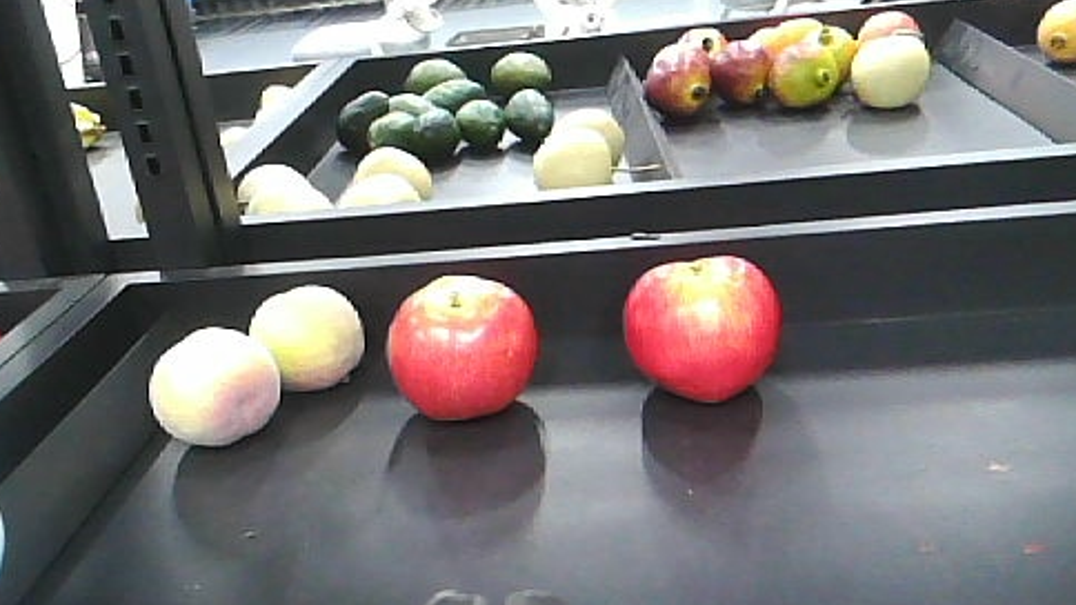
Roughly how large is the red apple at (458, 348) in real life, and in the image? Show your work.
True span ≈ 9.6 cm
Edge pixels: (387, 348), (536, 348)
Span in the image = 536 - 387 = 149 px
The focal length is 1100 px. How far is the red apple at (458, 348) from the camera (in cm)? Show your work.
Depth = focal length * true span / span in the image = 1100 * 9.6 / 149 = 70.9 cm
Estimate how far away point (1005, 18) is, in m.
1.430
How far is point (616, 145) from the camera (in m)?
1.087
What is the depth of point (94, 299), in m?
0.827
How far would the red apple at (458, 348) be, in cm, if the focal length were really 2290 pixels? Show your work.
Depth = focal length * true span / span in the image = 2290 * 9.6 / 149 = 147.5 cm
